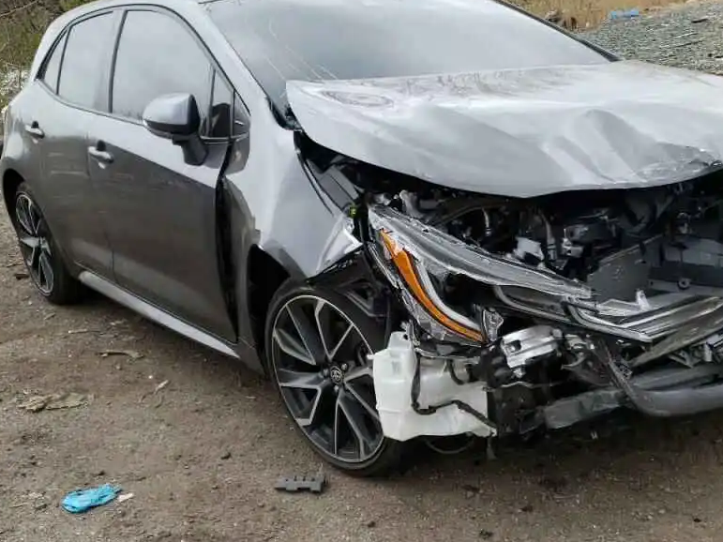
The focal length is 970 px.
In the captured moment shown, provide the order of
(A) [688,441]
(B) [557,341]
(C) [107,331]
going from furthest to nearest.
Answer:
(C) [107,331]
(A) [688,441]
(B) [557,341]

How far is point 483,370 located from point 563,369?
246 millimetres

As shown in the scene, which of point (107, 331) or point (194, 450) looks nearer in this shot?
point (194, 450)

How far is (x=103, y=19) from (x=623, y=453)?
10.6ft

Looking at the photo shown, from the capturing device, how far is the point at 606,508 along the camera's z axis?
10.2 feet

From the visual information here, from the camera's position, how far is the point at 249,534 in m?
3.31

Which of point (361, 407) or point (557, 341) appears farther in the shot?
point (361, 407)

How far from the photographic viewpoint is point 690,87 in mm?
3519

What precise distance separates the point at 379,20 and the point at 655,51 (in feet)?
29.2

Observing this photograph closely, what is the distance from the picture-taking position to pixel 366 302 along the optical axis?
314 cm

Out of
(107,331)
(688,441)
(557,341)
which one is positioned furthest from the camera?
(107,331)

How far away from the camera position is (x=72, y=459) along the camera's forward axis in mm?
4068

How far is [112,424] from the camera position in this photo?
4.33 m

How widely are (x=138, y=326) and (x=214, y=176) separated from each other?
2.02 m

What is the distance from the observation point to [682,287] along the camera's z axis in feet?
9.84

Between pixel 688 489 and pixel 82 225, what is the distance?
3159 mm

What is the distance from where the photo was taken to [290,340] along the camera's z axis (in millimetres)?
3577

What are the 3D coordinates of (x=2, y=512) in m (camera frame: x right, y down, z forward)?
(-1.34, 0.90, 3.73)

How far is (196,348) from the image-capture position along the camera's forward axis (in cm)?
503

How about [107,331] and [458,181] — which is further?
[107,331]

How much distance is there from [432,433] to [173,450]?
1421 mm

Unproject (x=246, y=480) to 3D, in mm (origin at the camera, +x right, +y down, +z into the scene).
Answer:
(-429, 787, 3667)

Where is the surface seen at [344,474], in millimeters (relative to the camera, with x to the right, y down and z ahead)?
(-60, 747, 3550)
